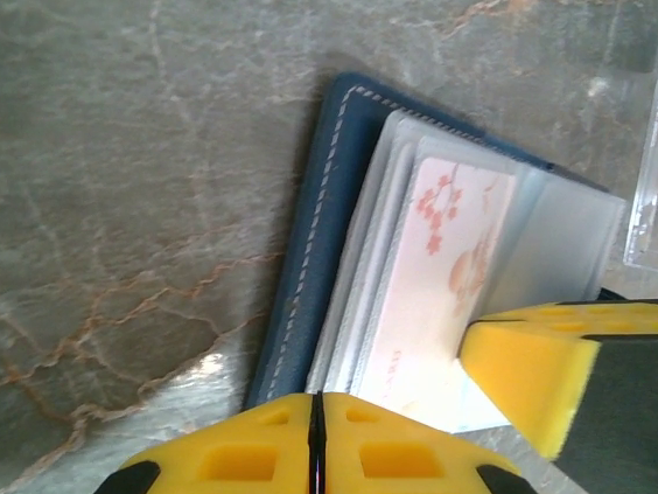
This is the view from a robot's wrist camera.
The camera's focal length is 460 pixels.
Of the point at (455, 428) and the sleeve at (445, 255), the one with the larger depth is the point at (455, 428).
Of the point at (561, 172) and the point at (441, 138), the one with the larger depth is the point at (561, 172).
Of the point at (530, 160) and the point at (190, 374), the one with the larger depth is the point at (530, 160).
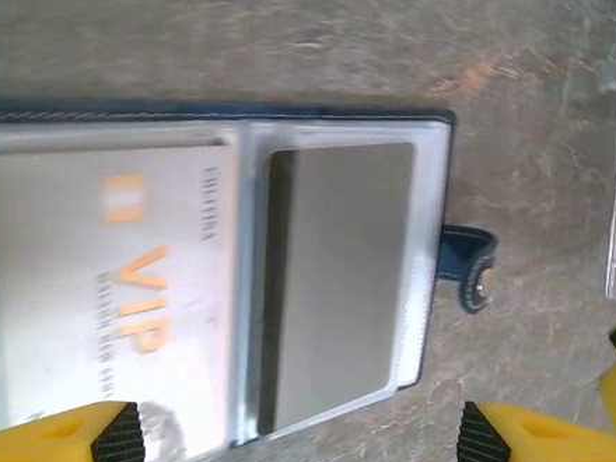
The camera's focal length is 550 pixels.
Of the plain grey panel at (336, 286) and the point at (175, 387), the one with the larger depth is the plain grey panel at (336, 286).
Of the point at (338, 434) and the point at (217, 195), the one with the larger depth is the point at (338, 434).
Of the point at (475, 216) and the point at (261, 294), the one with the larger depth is the point at (475, 216).
